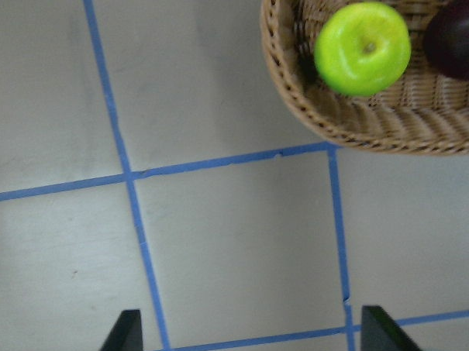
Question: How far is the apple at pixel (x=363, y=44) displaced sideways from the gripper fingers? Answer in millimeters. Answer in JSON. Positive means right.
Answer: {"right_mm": 110}

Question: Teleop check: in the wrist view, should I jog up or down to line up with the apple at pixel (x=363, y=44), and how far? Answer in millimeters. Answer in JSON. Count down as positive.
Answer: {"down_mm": -163}

